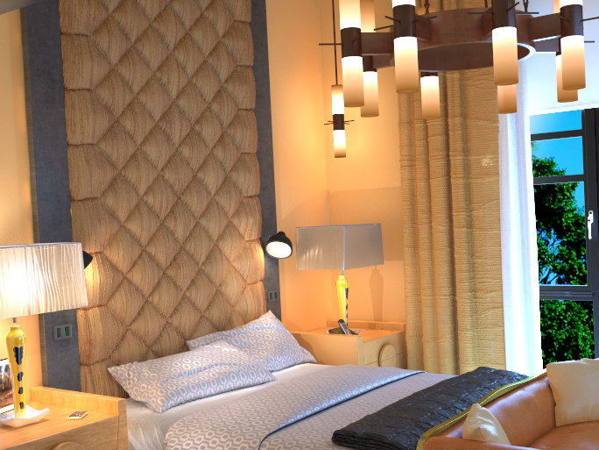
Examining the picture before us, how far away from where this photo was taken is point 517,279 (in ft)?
16.5

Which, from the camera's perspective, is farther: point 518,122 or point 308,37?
point 308,37

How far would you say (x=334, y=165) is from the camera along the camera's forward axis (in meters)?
6.06

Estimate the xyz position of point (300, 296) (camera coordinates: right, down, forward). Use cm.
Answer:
(1, 54, 580)

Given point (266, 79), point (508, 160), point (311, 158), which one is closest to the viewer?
point (508, 160)

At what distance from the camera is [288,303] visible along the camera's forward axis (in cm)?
568

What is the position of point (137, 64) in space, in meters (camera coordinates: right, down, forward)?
(-0.92, -0.92, 4.52)

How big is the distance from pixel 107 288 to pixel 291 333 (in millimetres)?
1606

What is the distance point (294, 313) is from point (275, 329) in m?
0.67

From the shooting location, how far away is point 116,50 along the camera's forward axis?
174 inches

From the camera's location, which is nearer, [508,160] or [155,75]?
[155,75]

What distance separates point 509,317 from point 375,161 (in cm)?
157

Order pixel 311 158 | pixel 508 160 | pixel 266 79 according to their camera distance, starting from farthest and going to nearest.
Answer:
pixel 311 158 > pixel 266 79 > pixel 508 160

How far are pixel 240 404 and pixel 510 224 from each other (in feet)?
7.32

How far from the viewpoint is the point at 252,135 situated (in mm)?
5273

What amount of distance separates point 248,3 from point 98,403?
2.89 metres

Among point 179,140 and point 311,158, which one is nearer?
point 179,140

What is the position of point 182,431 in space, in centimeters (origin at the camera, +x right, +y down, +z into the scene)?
(-55, 97, 367)

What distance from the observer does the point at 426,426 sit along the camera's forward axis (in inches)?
129

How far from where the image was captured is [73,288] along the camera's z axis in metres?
3.55

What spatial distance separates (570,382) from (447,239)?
5.29 feet

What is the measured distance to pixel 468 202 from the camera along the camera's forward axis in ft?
17.1

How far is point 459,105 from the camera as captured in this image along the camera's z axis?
517 cm
